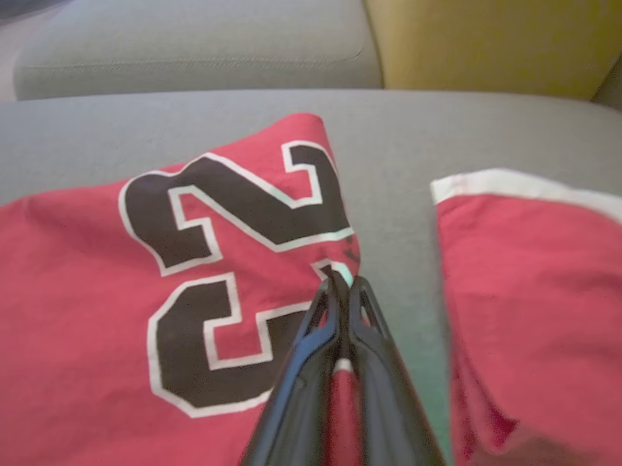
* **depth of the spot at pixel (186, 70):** 469 millimetres
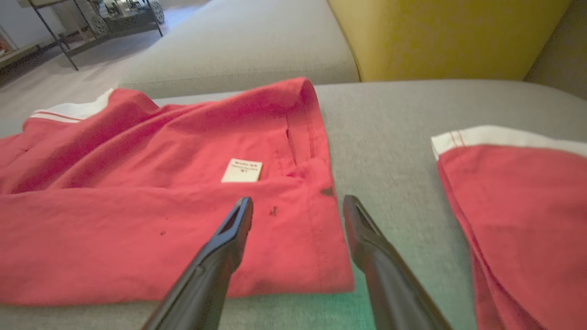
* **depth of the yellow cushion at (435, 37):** 367 millimetres
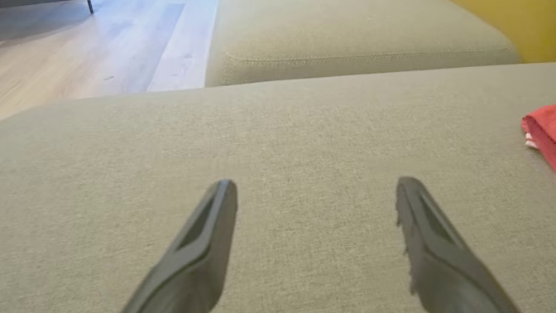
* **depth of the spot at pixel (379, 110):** 380 millimetres
